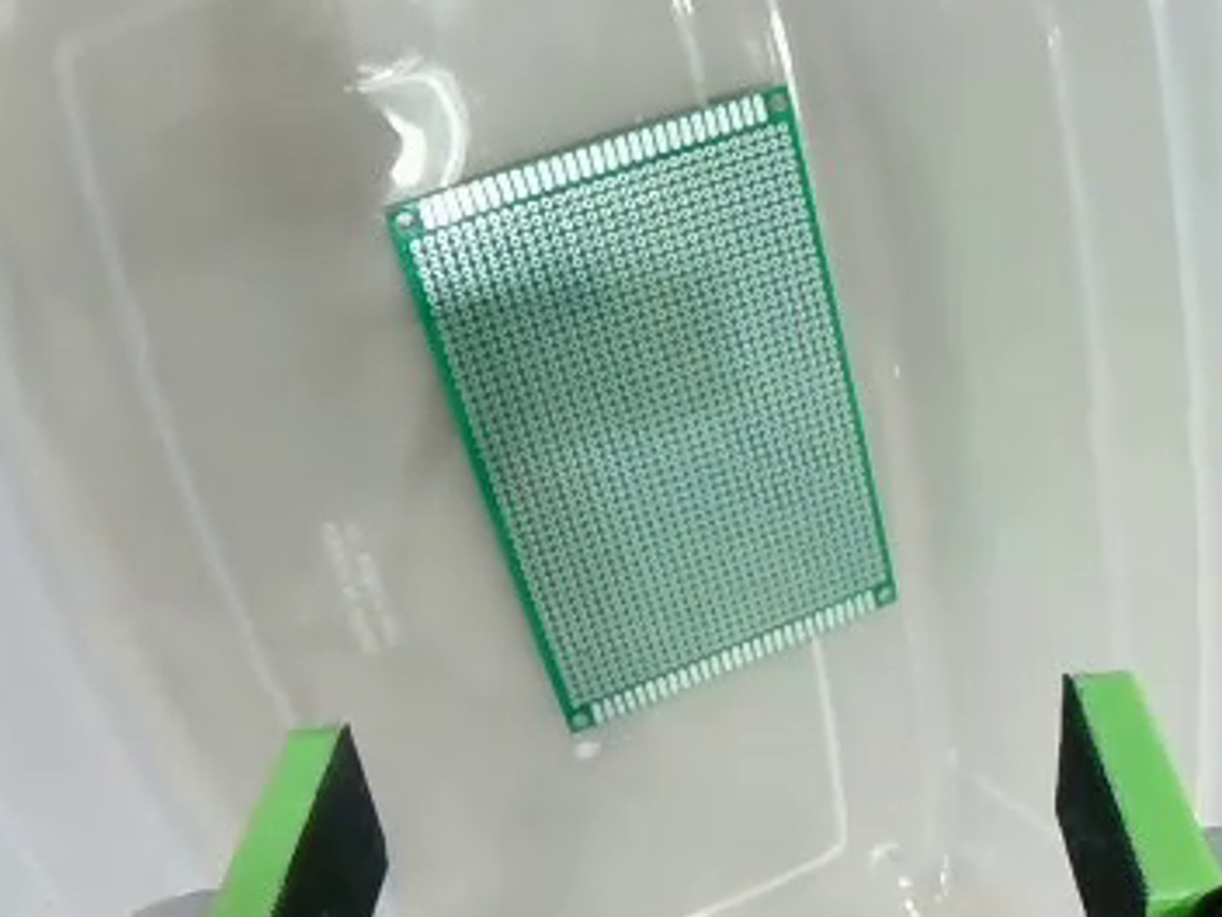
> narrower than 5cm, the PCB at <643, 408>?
nope
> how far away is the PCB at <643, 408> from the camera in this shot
0.254m
